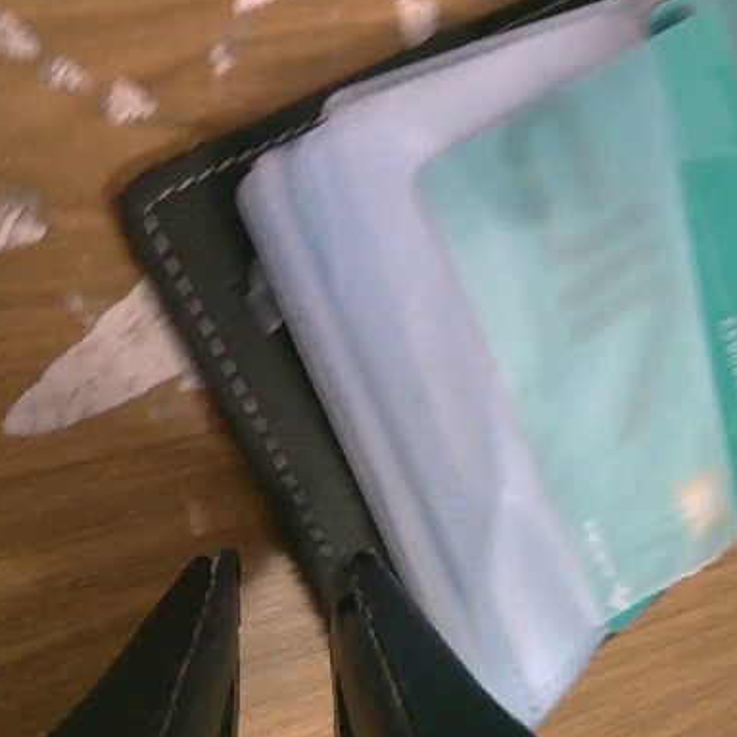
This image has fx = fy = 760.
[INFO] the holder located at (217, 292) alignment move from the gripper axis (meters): left by 0.01 and up by 0.03
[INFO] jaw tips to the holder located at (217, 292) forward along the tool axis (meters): 0.02
